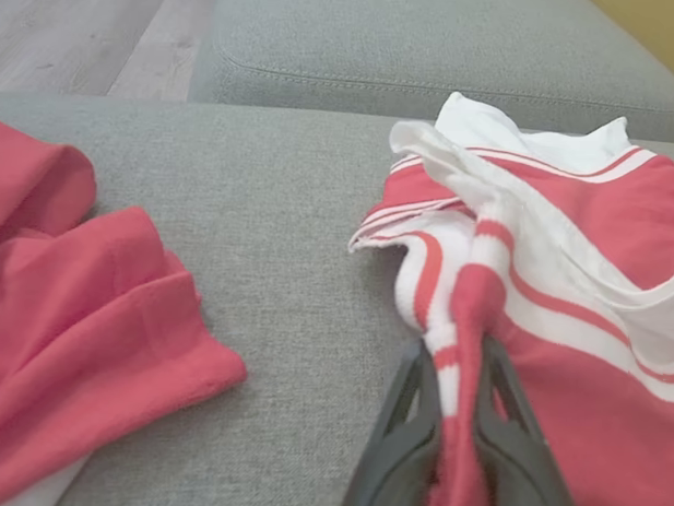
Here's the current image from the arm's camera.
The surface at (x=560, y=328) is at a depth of 11.6 cm.
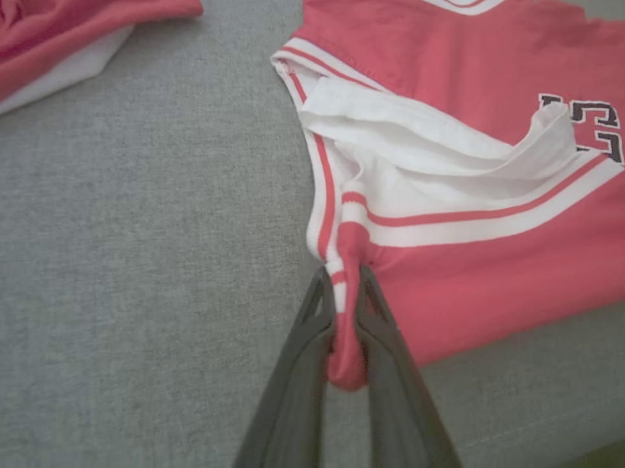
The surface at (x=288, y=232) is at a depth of 13.5 cm.
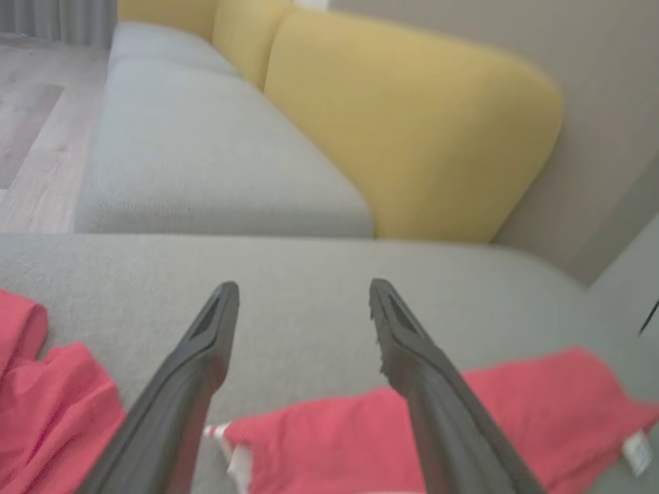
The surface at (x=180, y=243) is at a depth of 38.9 cm.
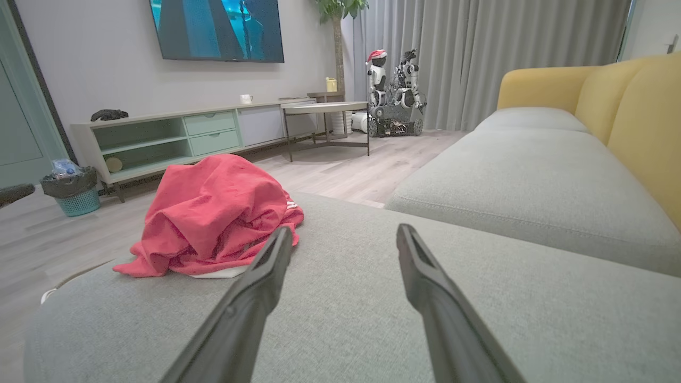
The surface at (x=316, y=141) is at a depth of 312.7 cm.
